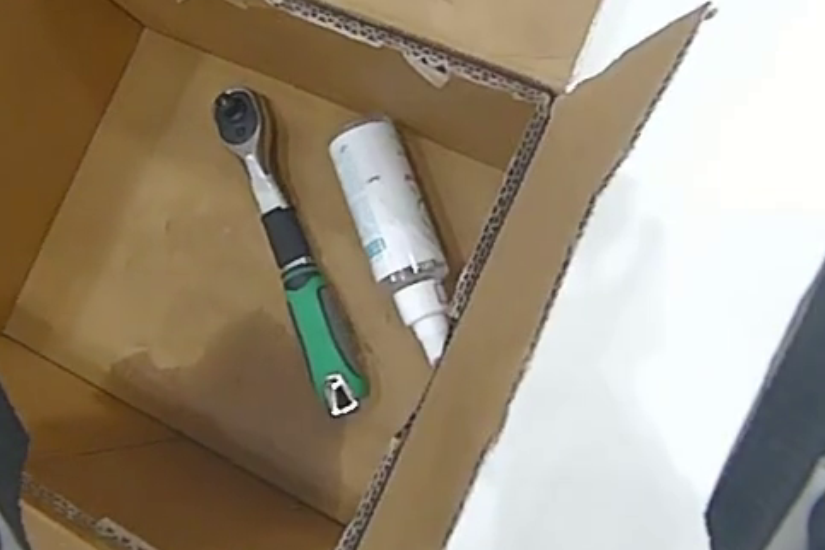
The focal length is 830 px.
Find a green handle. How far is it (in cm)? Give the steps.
Location: (330, 356)
Endpoints: (297, 264), (350, 414)
Size in pixels = √((350 - 297)² + (414 - 264)²) = 159 px
Real size ≈ 8.6 cm
Depth = focal length × real size / size in pixels = 830 × 8.6 / 159 = 44.9 cm
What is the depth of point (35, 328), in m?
0.513
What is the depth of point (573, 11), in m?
0.301
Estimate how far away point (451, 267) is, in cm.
46.0
